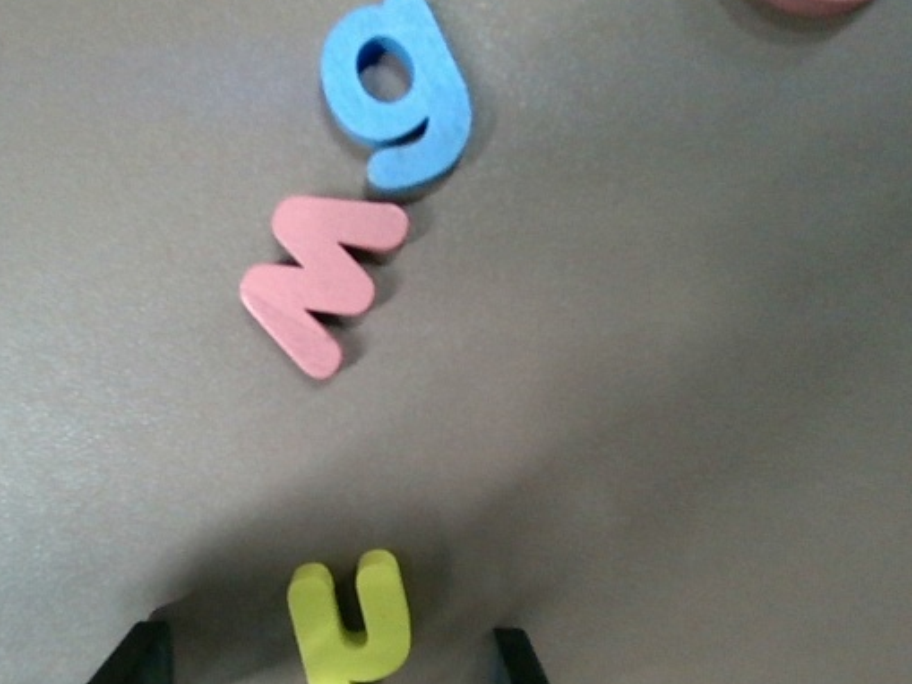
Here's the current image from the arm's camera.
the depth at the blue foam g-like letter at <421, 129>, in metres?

0.130 metres.

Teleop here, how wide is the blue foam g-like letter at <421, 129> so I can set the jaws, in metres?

0.024 metres.

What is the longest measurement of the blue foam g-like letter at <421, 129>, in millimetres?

33 millimetres.

